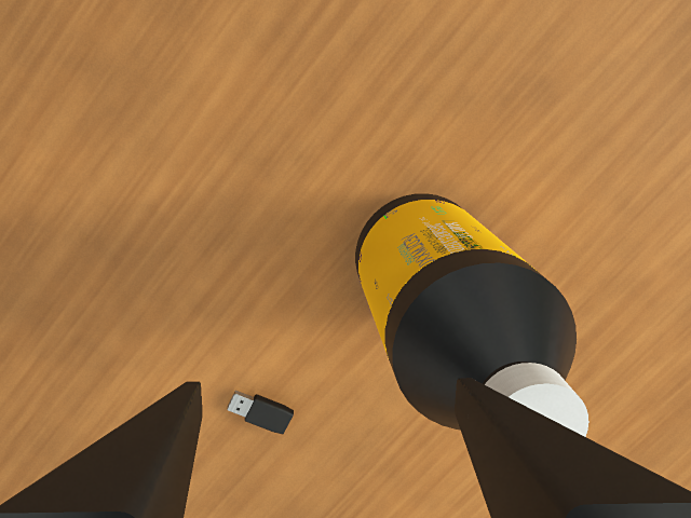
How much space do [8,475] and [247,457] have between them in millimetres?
146

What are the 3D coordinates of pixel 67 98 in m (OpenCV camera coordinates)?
(-0.139, -0.080, 0.305)

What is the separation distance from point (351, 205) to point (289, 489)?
18.4 centimetres

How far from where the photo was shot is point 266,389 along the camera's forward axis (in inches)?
14.45

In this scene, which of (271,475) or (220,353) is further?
(271,475)

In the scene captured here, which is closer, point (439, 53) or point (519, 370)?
point (519, 370)

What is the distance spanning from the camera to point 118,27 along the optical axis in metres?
0.30

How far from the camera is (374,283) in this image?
11.19 inches

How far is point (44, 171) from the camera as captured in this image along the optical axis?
31.5 centimetres

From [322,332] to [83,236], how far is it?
0.14 metres

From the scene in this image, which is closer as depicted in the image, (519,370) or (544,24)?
(519,370)

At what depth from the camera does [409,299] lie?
9.20 inches

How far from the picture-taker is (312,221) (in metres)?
0.34

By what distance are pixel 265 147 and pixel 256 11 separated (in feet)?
0.22

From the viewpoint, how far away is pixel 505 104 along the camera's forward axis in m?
0.33

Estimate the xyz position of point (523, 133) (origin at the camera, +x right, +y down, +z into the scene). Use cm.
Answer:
(9.3, -6.6, 33.5)

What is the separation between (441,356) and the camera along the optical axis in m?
0.22
